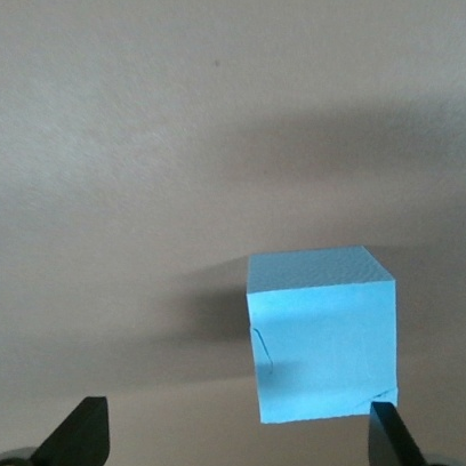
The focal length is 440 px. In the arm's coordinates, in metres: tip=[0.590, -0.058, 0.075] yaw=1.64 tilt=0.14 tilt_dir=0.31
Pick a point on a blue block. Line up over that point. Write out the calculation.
Blue block: pixel (321, 303)
Spot straight below the gripper: (243, 341)
Offset right in the picture ~ 0.033 m
Offset up in the picture ~ 0.043 m
Picture right, in the arm's axes = (cos(yaw), sin(yaw)) = (cos(1.64), sin(1.64)) = (-0.069, 0.998)
Picture up, in the arm's axes = (-sin(yaw), cos(yaw)) = (-0.998, -0.069)
Move = offset right * picture right + offset up * picture up = 0.033 * (-0.069, 0.998) + 0.043 * (-0.998, -0.069) = (-0.045, 0.030) m
New position = tip + move = (0.590, -0.058) + (-0.045, 0.030) = (0.545, -0.028) m
Length of the move = sqrt((-0.045)**2 + 0.030**2) = 0.054 m
Already lined up (within 0.02 m)? 0.054 >= 0.02, so no
